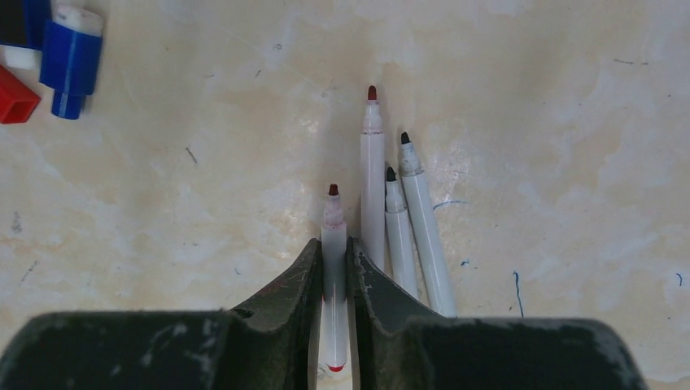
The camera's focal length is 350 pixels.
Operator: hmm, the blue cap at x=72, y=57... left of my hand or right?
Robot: left
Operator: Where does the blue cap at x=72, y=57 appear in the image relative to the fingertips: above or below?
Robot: above
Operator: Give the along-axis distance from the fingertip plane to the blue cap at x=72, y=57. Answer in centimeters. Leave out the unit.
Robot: 3.7
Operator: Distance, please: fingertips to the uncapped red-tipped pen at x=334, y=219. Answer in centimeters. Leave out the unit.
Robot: 1.6
